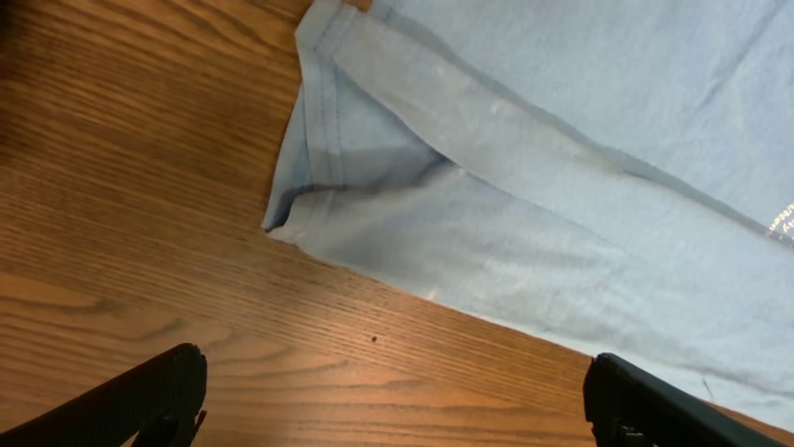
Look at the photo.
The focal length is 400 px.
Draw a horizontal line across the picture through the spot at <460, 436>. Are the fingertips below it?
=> No.
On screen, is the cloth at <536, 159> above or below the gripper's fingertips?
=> The cloth at <536, 159> appears above the gripper's fingertips in the image.
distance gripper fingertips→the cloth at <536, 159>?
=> Close to 13.5 centimeters.
